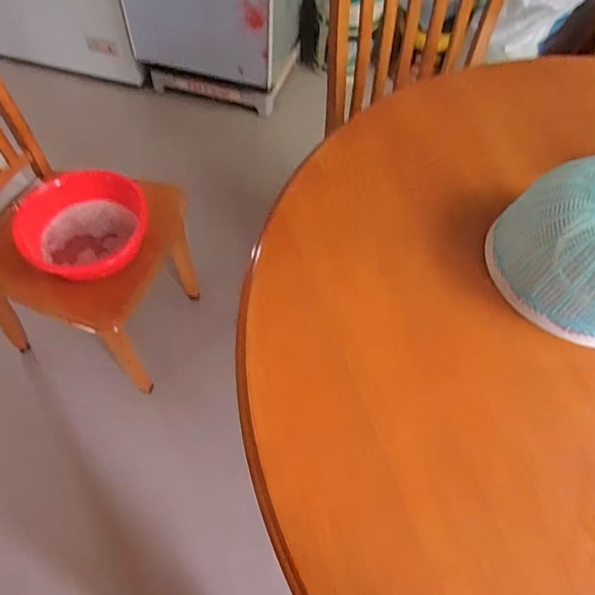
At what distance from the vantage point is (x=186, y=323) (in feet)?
4.576

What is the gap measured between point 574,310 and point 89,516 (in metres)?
1.219

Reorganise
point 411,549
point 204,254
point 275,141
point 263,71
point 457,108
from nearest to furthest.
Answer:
1. point 411,549
2. point 457,108
3. point 263,71
4. point 275,141
5. point 204,254

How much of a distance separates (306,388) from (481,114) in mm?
592

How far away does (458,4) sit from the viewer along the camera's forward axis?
109.9cm

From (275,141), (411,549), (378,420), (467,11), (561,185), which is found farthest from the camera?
(275,141)

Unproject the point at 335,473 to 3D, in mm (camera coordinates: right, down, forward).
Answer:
(40, 200, 501)

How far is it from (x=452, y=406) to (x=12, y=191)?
109.0 centimetres

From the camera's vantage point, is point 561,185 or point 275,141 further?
point 275,141

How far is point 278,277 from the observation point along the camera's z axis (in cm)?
63.1

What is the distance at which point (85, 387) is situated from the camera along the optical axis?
129.6 cm

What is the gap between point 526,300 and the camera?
0.617m

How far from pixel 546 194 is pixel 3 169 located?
1.110m

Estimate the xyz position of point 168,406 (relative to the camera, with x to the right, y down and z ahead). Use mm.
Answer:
(-390, 331, 1307)

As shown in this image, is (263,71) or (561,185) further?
(263,71)

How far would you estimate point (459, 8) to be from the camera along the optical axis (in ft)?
3.630

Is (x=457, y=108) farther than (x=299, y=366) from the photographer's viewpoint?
Yes

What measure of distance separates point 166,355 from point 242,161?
1004mm

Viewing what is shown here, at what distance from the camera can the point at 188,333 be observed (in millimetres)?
1384

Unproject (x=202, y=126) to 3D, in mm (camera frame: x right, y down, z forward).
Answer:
(-420, -718, 2002)

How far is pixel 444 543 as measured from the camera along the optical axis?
18.47 inches

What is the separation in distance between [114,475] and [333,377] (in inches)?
37.27

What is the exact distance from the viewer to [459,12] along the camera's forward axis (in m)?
1.112
